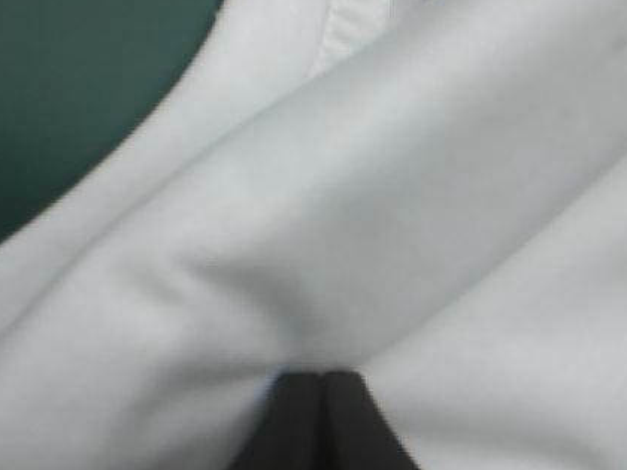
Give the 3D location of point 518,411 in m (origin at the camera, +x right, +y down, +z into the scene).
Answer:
(0.035, 0.030, 0.127)

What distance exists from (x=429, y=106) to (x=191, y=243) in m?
0.041

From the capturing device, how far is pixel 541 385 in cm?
12.8

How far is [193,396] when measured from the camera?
108 mm

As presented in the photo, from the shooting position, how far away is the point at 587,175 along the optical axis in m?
0.129

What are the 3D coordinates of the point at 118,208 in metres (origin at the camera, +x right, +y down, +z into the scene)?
(-0.029, -0.004, 0.110)

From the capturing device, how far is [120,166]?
0.365ft

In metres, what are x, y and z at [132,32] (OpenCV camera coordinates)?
(-0.028, -0.031, 0.114)

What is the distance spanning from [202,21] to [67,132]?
0.089ft

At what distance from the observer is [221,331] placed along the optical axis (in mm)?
107

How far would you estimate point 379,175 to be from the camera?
11.1 centimetres

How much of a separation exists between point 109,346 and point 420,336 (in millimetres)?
52

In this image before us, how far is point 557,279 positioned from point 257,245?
58mm

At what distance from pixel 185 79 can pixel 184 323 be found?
38 mm

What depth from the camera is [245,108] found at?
115 mm

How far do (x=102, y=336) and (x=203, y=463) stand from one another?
1.06 inches

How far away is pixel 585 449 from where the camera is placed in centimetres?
13.1

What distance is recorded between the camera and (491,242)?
12.4 cm
